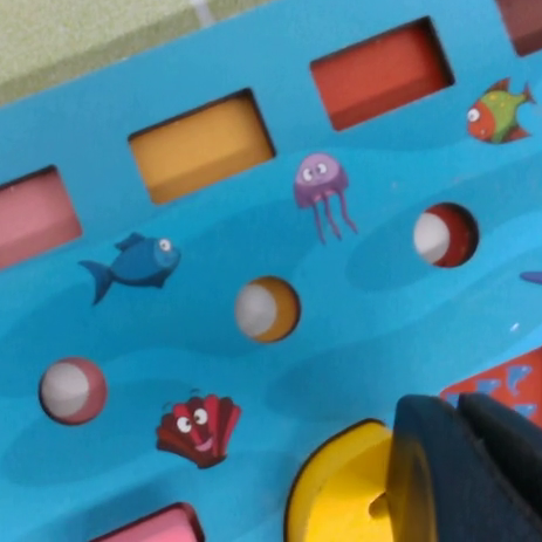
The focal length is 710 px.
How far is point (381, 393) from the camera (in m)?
0.14
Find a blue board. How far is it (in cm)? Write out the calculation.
Pixel: (392, 326)
Edge pixels: (177, 40), (177, 500)
Apparent size = 500 - 40 = 460 px
Actual size ≈ 8.8 cm
Depth = focal length × actual size / apparent size = 710 × 8.8 / 460 = 13.6 cm
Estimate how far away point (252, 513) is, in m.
0.13
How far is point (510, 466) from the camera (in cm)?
9.5
